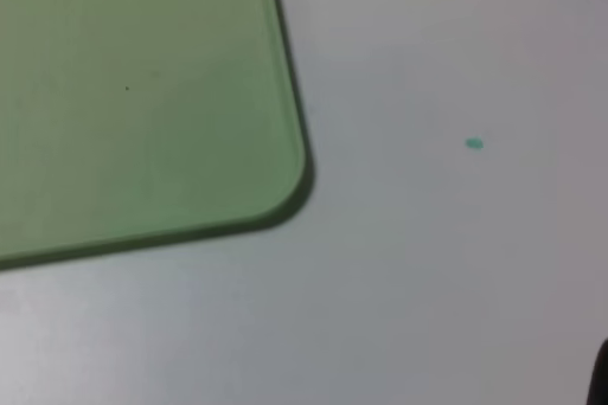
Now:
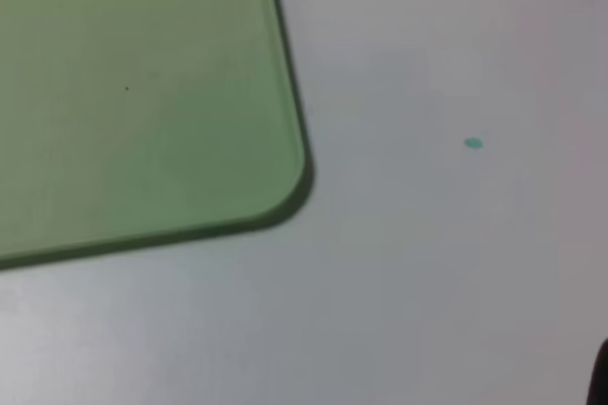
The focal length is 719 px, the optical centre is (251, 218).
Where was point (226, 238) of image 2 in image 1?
[227, 238]
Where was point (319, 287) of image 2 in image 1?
[320, 287]
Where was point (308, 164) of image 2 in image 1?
[309, 163]
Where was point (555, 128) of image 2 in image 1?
[555, 128]
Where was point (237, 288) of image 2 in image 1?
[238, 288]
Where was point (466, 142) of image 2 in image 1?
[467, 143]
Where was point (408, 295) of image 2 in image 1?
[409, 295]
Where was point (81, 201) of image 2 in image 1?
[81, 201]
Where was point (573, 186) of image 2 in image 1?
[573, 186]
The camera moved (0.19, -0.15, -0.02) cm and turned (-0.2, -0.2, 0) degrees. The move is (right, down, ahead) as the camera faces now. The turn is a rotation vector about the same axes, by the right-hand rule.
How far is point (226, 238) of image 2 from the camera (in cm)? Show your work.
Same point in image 1: (227, 238)
Lens distortion: small
With the camera's turn undone = (227, 238) rotated by (0.2, 0.2, 0) degrees = (230, 235)
Shift in x = 230 - 226 = 4 px, too small to triangulate
Estimated depth ≈ 36.0 cm
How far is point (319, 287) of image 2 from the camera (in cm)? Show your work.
Same point in image 1: (320, 287)
Lens distortion: small
With the camera's turn undone = (320, 287) rotated by (0.2, 0.2, 0) degrees = (323, 284)
Shift in x = 323 - 319 = 4 px, too small to triangulate
Estimated depth ≈ 35.1 cm
